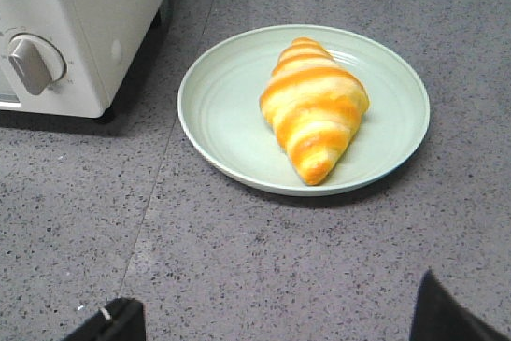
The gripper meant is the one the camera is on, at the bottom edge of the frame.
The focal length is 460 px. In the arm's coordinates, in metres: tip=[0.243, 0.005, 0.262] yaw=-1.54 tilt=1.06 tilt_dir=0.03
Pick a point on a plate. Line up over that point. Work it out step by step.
Plate: at (220, 89)
Where the gripper would land: below the image
Error right in the image ≈ -0.045 m
Error up in the image ≈ 0.283 m
Image right, in the arm's axes = (cos(yaw), sin(yaw)) = (cos(-1.54), sin(-1.54)) = (0.031, -1.000)
Image up, in the arm's axes = (-sin(yaw), cos(yaw)) = (1.000, 0.031)
Move = error right * image right + error up * image up = -0.045 * (0.031, -1.000) + 0.283 * (1.000, 0.031) = (0.282, 0.054) m
Target = tip + move = (0.243, 0.005) + (0.282, 0.054) = (0.525, 0.059) m
Distance to move = sqrt(0.282^2 + 0.054^2) = 0.287 m
Lined up already (within 0.02 m)? 0.287 >= 0.02, so no
